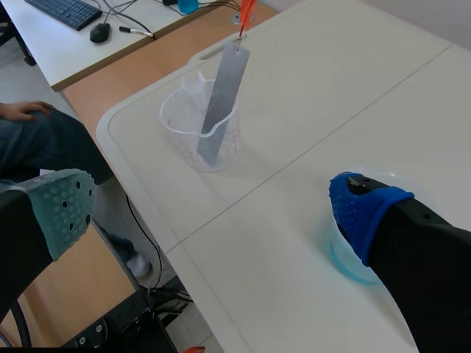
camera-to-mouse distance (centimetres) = 92.0
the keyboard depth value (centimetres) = 100.8
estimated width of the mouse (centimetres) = 6.1
